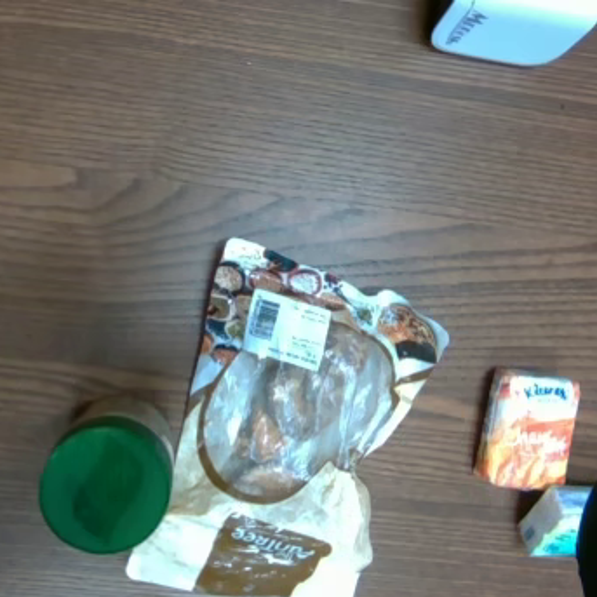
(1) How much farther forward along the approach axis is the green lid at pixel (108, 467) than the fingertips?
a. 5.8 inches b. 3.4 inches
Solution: a. 5.8 inches
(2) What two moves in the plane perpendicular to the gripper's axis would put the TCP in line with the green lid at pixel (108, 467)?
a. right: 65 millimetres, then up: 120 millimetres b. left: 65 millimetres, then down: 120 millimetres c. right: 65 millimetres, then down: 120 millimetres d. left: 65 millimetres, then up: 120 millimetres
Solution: b. left: 65 millimetres, then down: 120 millimetres
